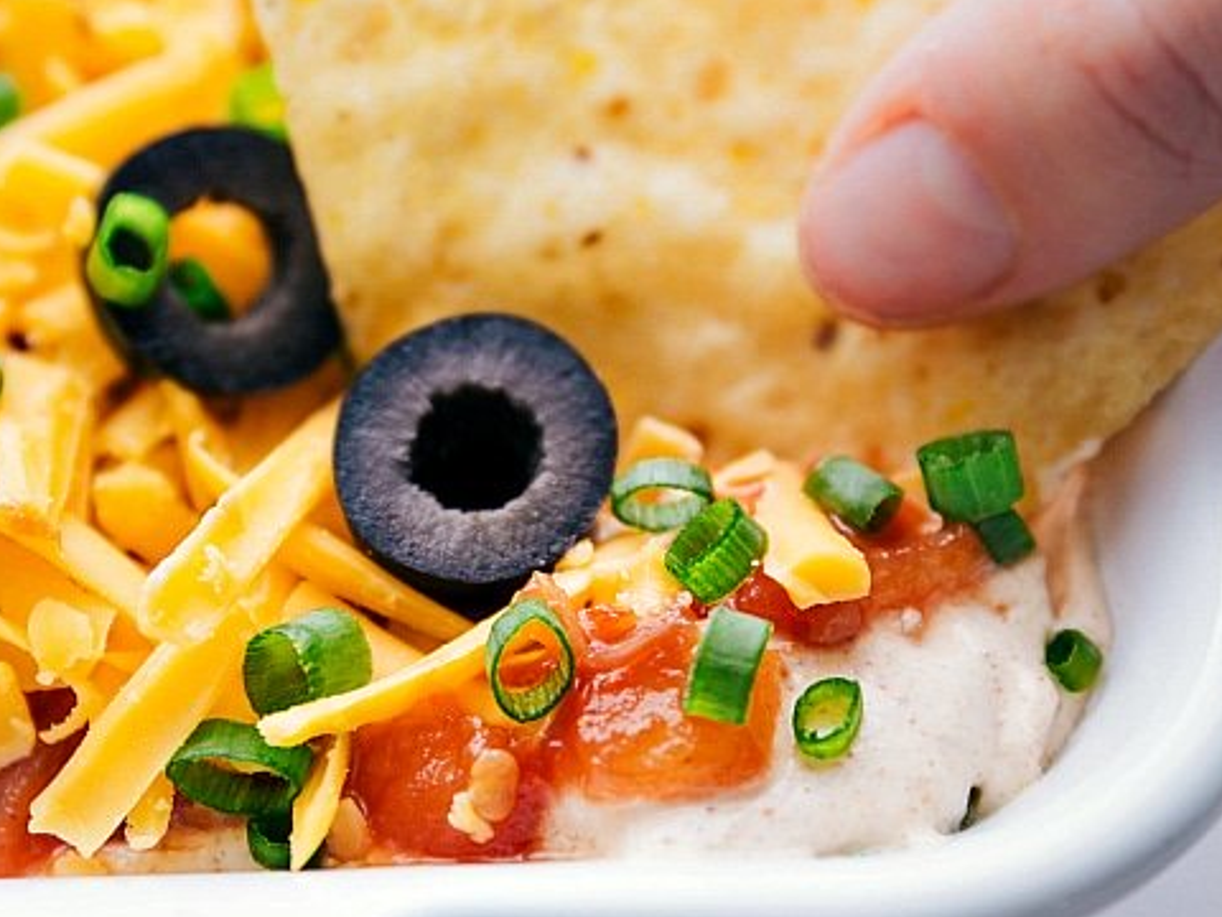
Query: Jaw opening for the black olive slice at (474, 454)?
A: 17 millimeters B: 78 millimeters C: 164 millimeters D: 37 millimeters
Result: A
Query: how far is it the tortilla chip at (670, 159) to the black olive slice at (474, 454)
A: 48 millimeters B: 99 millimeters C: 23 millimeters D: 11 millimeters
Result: C
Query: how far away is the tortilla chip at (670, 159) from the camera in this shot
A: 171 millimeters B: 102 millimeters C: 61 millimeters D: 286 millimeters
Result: D
